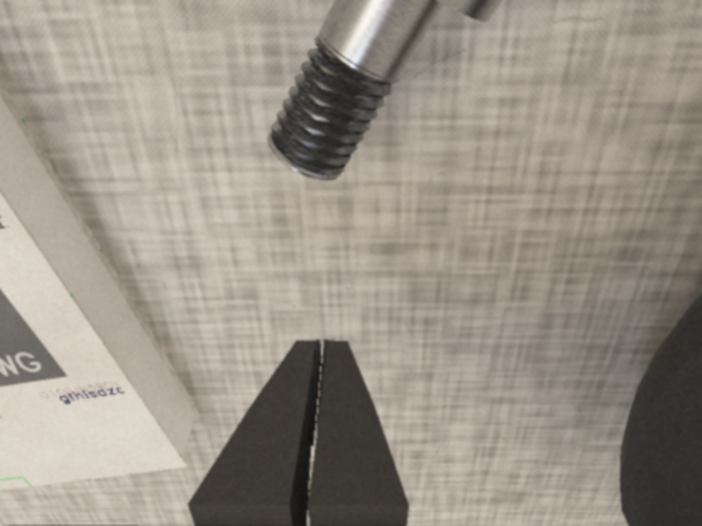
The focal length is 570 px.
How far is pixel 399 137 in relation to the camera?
0.494 ft

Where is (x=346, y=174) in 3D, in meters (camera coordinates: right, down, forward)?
(-0.001, -0.025, 0.158)

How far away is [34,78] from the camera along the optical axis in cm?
14.4

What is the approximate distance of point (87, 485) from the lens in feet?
0.837

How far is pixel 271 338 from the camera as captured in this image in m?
0.198

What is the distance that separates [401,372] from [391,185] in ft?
0.255

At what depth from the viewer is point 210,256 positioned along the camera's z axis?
0.177 meters

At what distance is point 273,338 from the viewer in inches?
7.78

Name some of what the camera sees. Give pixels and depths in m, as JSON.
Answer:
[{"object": "bolt", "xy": [394, 14], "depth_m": 0.105}]

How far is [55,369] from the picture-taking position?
0.177 m

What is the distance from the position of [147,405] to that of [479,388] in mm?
116

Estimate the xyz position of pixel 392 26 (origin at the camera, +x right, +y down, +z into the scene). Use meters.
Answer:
(0.008, -0.045, 0.106)

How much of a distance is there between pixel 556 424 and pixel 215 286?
142mm

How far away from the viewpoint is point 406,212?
16.5 centimetres
